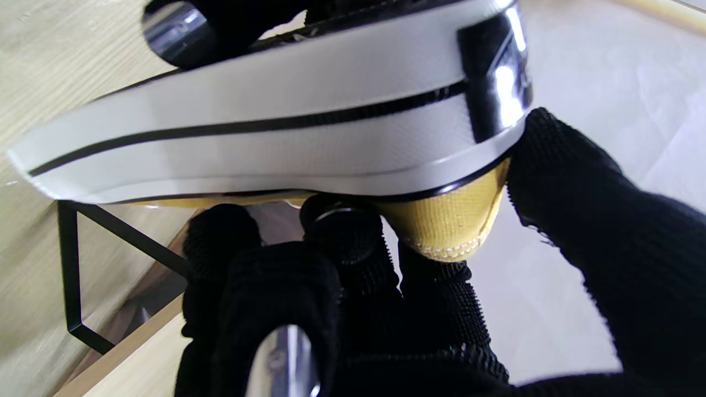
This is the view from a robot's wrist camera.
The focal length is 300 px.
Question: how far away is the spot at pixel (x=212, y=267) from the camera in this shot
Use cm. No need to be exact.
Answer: about 8 cm

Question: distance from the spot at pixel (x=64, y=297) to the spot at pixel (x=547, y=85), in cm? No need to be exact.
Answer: about 77 cm

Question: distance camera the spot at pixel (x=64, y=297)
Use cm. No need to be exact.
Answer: about 33 cm

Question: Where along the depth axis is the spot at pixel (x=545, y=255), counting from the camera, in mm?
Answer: about 438 mm

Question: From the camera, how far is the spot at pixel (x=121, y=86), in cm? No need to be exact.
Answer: about 28 cm

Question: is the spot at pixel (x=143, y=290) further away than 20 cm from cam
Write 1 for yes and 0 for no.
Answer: 1

